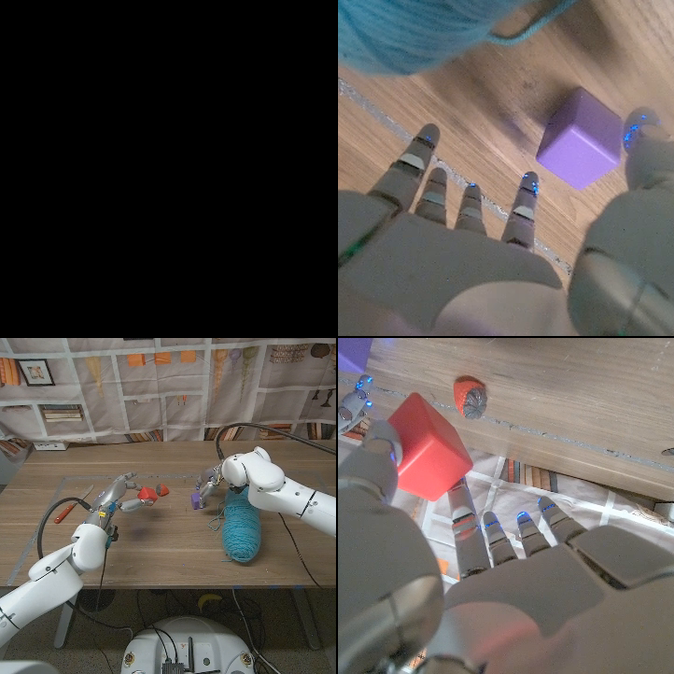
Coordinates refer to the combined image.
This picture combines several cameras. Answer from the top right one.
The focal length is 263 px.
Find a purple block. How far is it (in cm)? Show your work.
Location: (582, 152)
Edges: (558, 175), (609, 109)
Span in the image = √((609 - 558)² + (175 - 109)²) = 83 px
Physical span ≈ 5.3 cm
Depth = focal length · physical span / span in the image = 263 · 5.3 / 83 = 16.8 cm
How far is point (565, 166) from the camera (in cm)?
17.5
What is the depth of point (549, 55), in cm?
17.2
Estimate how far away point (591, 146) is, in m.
0.159
